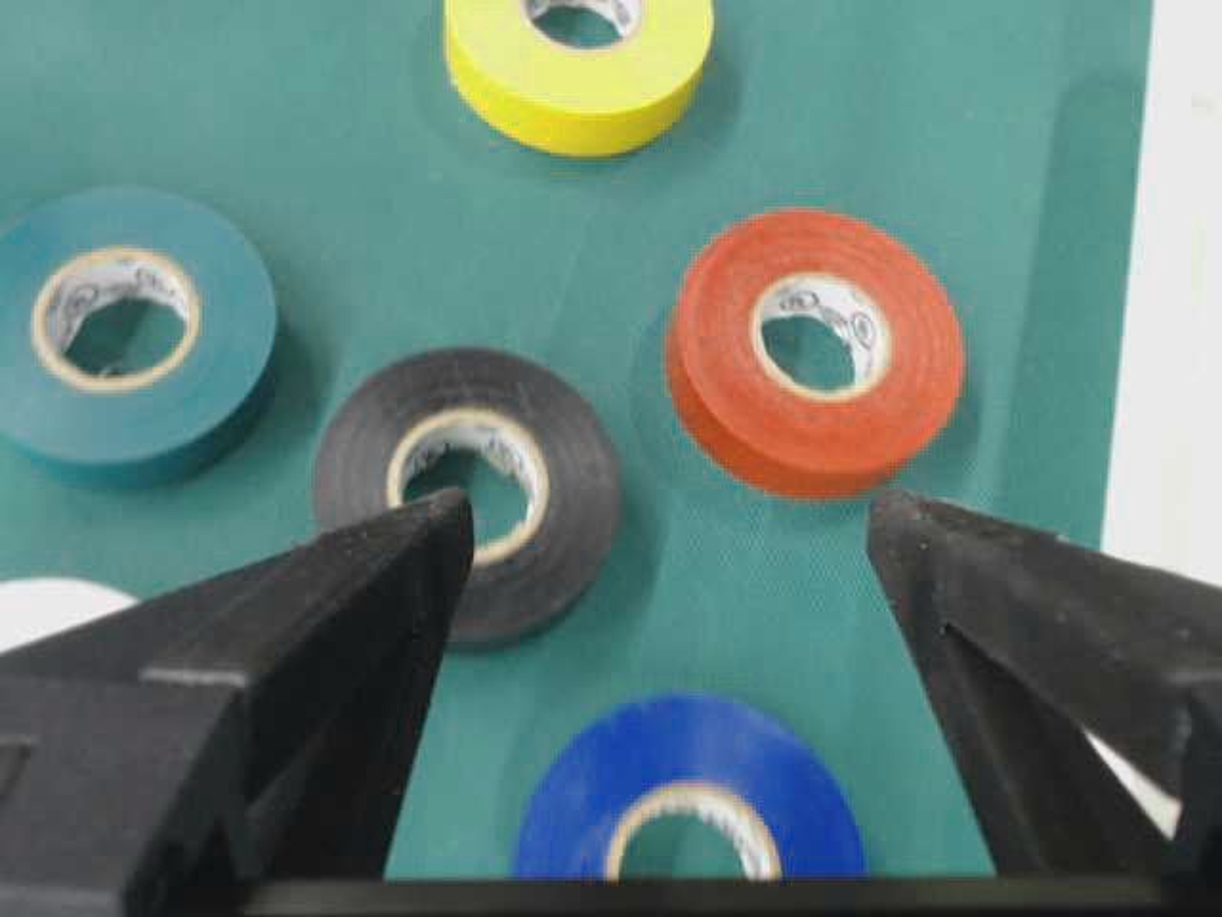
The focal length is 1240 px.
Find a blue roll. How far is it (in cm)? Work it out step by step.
Position in the image: (707, 759)
Opposite edges: (539, 787), (837, 787)
Size in the image = 837 − 539 = 298 px
Actual size ≈ 6.4 cm
Depth = focal length × actual size / size in the image = 1240 × 6.4 / 298 = 26.6 cm
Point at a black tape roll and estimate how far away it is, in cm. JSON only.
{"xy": [489, 402], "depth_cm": 29.2}
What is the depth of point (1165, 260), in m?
0.30
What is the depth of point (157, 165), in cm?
32.5
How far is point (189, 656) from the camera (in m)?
0.09
